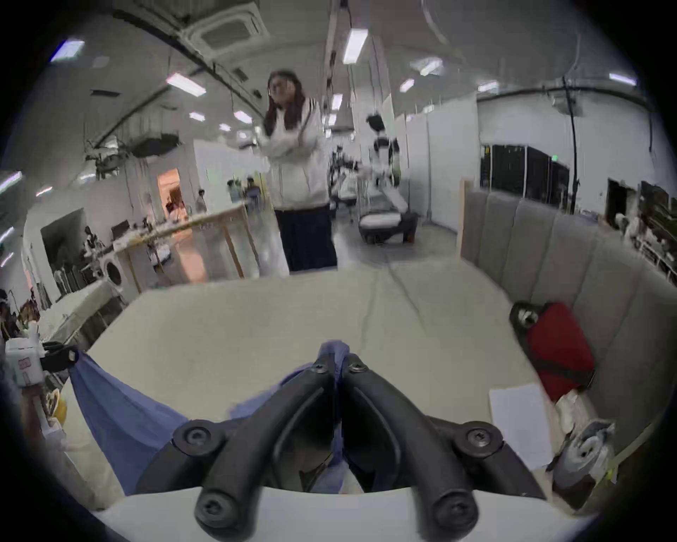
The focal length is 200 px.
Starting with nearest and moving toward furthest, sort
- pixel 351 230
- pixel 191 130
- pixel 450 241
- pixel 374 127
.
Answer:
pixel 374 127, pixel 450 241, pixel 351 230, pixel 191 130

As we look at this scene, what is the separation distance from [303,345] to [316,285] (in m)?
0.326

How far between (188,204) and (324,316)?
7331mm

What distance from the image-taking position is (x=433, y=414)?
31.6 centimetres

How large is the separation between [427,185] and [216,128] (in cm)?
687.7

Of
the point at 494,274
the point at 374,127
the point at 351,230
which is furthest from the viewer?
the point at 351,230

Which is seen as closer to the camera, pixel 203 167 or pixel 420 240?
pixel 420 240

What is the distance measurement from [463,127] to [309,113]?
207.3cm

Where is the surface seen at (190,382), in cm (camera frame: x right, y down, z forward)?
(-42.1, 31.5, 40.7)

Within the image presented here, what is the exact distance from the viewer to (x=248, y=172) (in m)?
5.921

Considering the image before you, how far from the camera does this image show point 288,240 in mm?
1258

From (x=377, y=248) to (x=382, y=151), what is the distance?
3.656ft

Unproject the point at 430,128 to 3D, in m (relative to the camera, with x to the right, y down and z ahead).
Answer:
(1.371, -2.137, 2.297)

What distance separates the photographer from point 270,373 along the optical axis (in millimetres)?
456

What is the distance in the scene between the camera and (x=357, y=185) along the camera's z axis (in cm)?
440.8

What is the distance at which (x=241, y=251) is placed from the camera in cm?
296.9

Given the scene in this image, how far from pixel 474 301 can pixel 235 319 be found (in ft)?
2.835

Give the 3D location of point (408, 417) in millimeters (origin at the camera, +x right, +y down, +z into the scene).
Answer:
(26, 53, 58)

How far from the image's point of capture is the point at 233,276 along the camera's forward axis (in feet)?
7.119

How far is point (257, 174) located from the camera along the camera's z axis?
6.056 metres

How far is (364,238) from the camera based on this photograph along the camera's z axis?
2.447m

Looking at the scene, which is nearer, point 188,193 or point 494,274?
point 494,274

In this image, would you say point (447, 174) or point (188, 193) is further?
point (188, 193)
